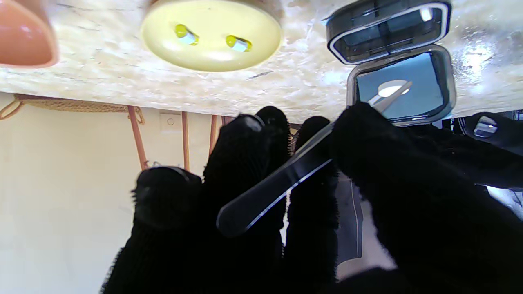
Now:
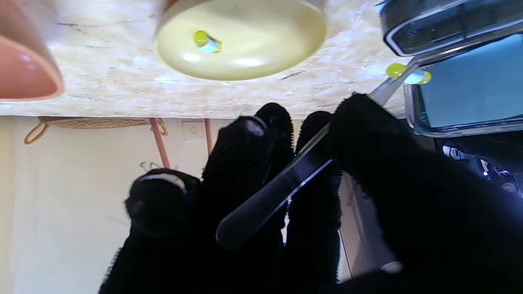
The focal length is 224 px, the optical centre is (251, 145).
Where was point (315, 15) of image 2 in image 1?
[271, 21]
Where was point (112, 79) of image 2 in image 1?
[96, 60]
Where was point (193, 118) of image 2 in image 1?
[170, 109]
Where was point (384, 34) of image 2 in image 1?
[328, 43]
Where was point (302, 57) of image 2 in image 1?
[263, 57]
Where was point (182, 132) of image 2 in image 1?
[159, 123]
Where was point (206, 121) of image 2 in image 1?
[183, 114]
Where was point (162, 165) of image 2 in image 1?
[137, 154]
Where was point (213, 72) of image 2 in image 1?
[190, 62]
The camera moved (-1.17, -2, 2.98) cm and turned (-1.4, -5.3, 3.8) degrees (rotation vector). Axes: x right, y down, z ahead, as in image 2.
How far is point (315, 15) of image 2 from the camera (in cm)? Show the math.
Same point in image 1: (271, 21)
Lens distortion: small
Corrected for the turn = (271, 21) rotated by (1.4, 5.3, -3.8) degrees = (284, 11)
Shift in x = 284 - 315 = -31 px
Pixels from centre = 284 - 251 = 33 px
Depth = (focal length * move right - pixels from centre * move ahead) / shift = (224 * (-1.17) - 33 * 2.98) / (-31) = (-262.08 - 98.34) / (-31) = -360.42 / (-31) = 11.6 cm
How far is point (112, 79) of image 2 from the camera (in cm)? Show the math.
Same point in image 1: (96, 60)
Lens distortion: small
Corrected for the turn = (96, 60) rotated by (1.4, 5.3, -3.8) degrees = (119, 68)
Shift in y = 68 - 79 = -11 px
Pixels from centre = 68 - 145 = -77 px
Depth = (focal length * move down - pixels from centre * move ahead) / shift = (224 * (-2) - (-77) * 2.98) / (-11) = (-448 - (-229.46)) / (-11) = -218.54 / (-11) = 19.9 cm
